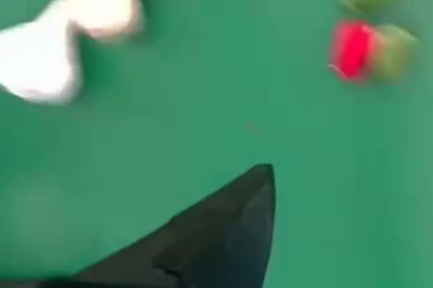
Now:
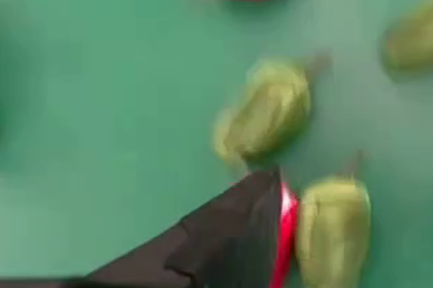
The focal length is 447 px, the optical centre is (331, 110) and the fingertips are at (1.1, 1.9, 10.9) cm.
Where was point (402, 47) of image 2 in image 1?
out of view
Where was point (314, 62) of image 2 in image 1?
out of view
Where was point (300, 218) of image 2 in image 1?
[376, 42]
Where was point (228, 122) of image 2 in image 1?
out of view
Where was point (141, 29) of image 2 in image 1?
out of view
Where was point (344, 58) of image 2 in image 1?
out of view
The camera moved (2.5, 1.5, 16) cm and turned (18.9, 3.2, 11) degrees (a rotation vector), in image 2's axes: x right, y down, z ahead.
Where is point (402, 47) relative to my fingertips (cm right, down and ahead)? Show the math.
Same point in image 1: out of view, so can't triangulate
Depth by eye ≈ 15.3 cm
Right of the camera = (x − centre x) × depth / focal length = (402 − 331) × 15.3 / 447 = 2.4 cm
Down from the camera = (y − centre y) × depth / focal length = (47 − 110) × 15.3 / 447 = -2.2 cm
Offset = (right, down, depth) − fingertips = (2.4, -2.2, 15.3) − (1.1, 1.9, 10.9) = (1.3, -4.1, 4.4) cm
Between the fingers? no
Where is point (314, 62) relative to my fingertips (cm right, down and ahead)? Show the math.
Same point in image 1: out of view, so can't triangulate
Depth by eye ≈ 16.5 cm
Right of the camera = (x − centre x) × depth / focal length = (314 − 331) × 16.5 / 447 = -0.6 cm
Down from the camera = (y − centre y) × depth / focal length = (62 − 110) × 16.5 / 447 = -1.8 cm
Offset = (right, down, depth) − fingertips = (-0.6, -1.8, 16.5) − (1.1, 1.9, 10.9) = (-1.7, -3.7, 5.6) cm
Between the fingers? no
